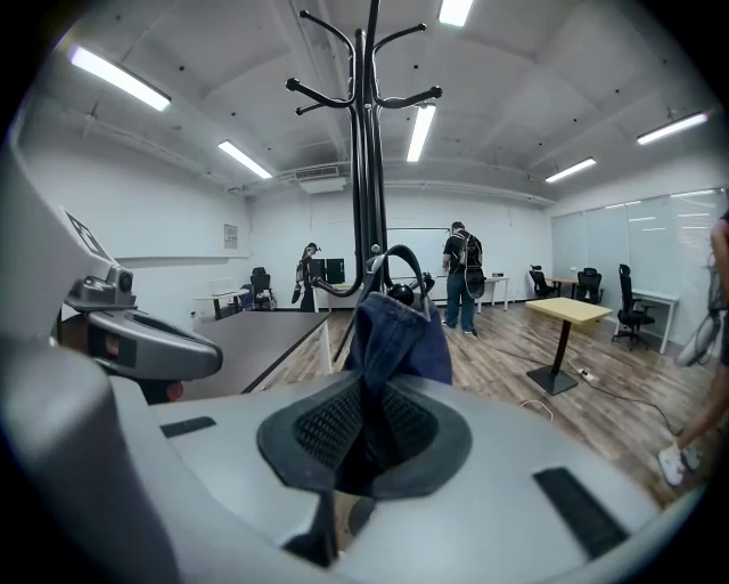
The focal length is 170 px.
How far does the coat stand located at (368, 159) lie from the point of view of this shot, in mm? Roughly 217 mm
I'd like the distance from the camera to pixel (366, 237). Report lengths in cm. Roughly 24 cm
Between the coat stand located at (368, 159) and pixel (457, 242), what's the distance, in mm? Roughly 2570 mm
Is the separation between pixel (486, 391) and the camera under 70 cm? No
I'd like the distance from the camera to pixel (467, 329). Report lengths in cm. Roughly 240 cm
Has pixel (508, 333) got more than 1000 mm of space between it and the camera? Yes
